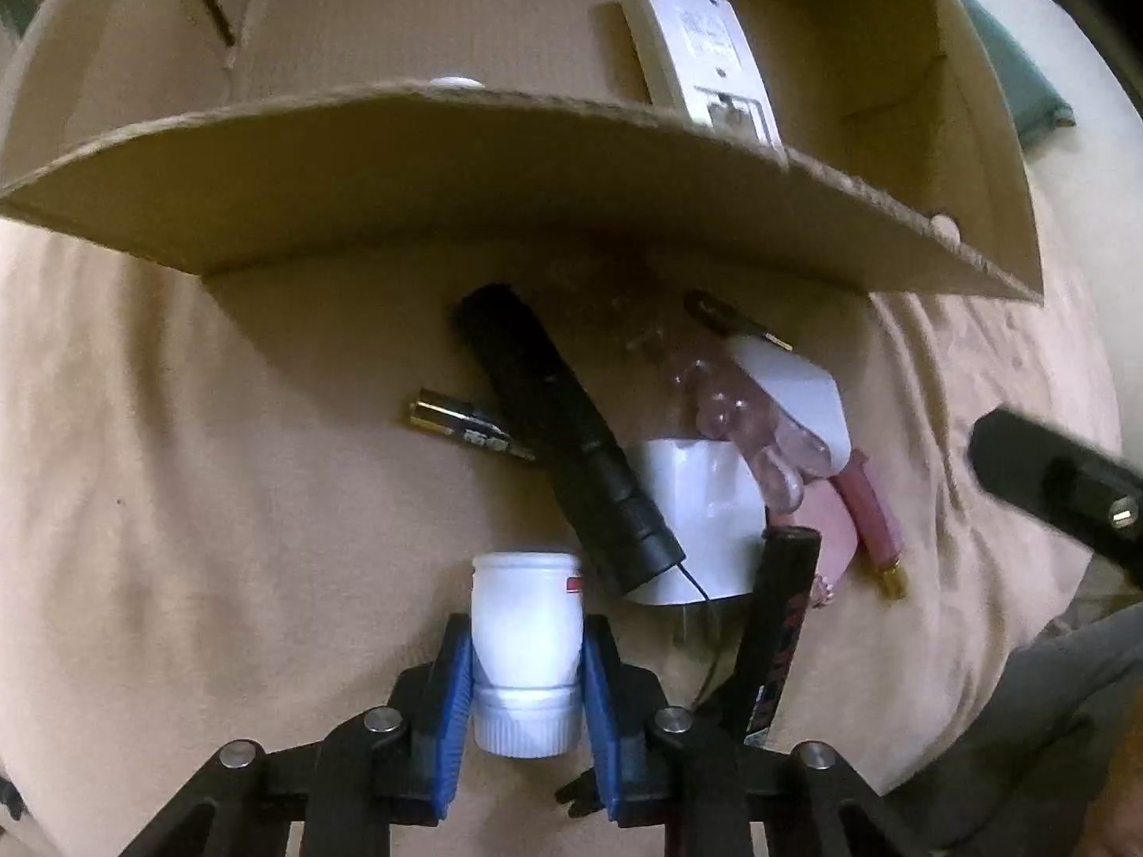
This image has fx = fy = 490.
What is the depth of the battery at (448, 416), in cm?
12.7
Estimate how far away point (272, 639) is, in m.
0.110
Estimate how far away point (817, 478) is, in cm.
13.0
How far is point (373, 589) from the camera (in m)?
0.116
